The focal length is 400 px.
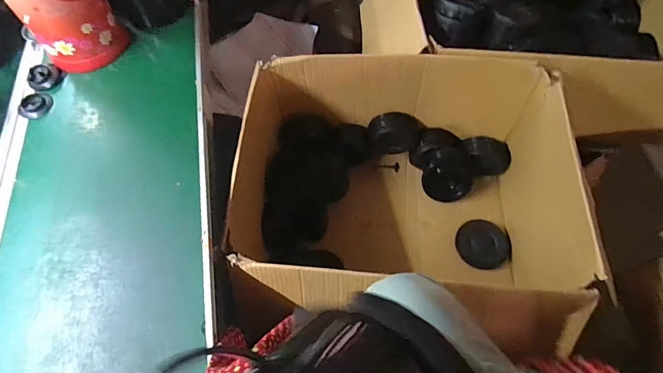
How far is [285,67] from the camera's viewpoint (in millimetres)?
835

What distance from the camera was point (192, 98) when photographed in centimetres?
74.5

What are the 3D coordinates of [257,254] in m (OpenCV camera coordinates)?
(-0.161, 0.147, 0.870)

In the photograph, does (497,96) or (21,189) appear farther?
(497,96)

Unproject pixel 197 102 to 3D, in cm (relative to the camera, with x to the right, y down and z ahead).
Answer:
(-25.1, -15.7, 73.9)

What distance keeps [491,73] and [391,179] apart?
34.5 cm

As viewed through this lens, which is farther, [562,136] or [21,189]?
[562,136]

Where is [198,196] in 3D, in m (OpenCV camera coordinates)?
(-0.216, 0.016, 0.648)

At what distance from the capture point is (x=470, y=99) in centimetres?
93.1

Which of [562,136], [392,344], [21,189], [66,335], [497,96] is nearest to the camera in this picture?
[392,344]

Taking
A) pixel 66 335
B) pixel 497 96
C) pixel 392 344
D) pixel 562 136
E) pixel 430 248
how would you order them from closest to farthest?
pixel 392 344 → pixel 66 335 → pixel 562 136 → pixel 497 96 → pixel 430 248

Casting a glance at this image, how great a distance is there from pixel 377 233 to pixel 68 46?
0.755 m

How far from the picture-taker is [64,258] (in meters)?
0.608

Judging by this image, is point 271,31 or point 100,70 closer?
point 100,70

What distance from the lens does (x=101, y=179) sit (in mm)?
672

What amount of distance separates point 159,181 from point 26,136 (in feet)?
0.916

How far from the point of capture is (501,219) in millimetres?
1018

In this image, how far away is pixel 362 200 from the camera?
1.006 metres

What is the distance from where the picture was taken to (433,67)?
2.813 feet

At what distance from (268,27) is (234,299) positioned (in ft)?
2.951

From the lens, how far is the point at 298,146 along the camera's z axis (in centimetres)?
95.0

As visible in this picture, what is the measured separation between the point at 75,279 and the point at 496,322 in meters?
0.636

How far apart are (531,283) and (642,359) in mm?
209
